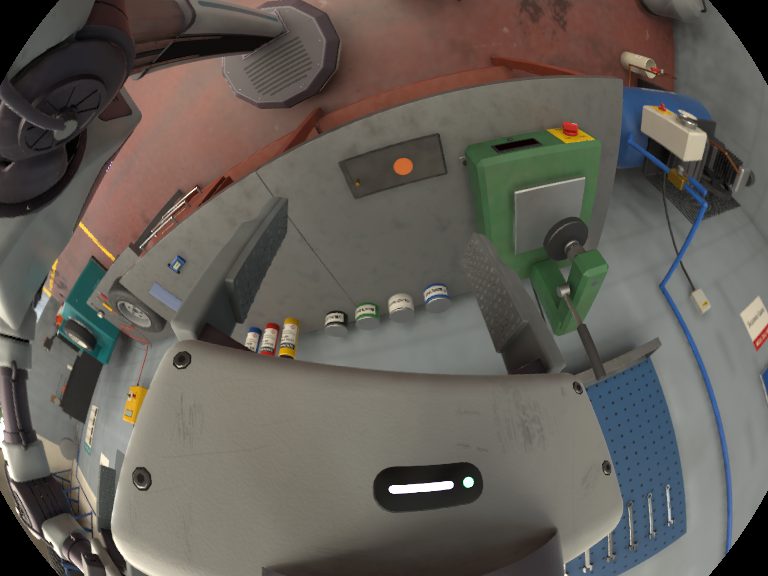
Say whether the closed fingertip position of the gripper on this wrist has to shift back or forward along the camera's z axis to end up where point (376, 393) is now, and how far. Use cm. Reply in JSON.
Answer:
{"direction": "back", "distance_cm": 9.8}

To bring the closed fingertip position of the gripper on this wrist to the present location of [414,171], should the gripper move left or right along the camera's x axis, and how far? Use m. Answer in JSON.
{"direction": "right", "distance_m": 0.073}

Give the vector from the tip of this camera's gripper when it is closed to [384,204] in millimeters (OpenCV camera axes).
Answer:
(3, -184, 511)

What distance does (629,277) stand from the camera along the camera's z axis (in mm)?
721

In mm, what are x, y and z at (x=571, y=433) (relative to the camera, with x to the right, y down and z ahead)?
(44, 34, 43)

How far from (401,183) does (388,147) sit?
0.097 metres

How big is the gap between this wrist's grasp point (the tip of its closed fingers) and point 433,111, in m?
0.485

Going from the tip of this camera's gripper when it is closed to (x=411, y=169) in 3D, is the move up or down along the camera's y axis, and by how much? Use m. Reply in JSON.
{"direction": "up", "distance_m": 0.241}

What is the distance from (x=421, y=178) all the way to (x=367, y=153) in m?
0.141

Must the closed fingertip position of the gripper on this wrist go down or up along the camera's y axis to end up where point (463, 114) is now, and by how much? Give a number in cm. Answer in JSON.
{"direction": "up", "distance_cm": 34.8}

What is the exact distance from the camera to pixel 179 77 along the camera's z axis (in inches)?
30.61

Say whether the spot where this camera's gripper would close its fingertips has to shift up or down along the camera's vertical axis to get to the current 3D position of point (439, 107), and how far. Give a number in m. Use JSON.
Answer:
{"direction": "up", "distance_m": 0.353}

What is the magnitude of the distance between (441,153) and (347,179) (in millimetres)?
228

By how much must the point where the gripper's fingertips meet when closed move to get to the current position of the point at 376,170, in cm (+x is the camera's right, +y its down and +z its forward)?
(-1.6, -23.8, 41.7)

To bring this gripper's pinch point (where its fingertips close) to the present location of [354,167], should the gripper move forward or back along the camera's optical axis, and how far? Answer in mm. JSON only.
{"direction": "forward", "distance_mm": 408}

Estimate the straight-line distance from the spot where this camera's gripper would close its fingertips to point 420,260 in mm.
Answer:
688

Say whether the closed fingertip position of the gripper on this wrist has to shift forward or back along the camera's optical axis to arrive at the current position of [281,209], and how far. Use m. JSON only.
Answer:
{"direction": "back", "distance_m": 0.024}

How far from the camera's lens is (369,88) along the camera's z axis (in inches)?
41.25

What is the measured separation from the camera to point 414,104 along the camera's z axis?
0.454 m

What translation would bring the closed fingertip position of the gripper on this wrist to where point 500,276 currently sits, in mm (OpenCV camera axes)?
(56, 27, -30)
